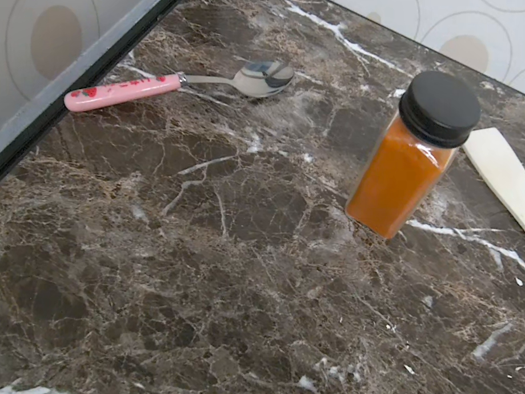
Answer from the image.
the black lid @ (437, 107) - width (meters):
0.040
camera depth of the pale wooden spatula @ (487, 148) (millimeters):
357
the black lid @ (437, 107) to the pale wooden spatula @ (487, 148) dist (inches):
7.1
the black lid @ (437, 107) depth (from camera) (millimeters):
206
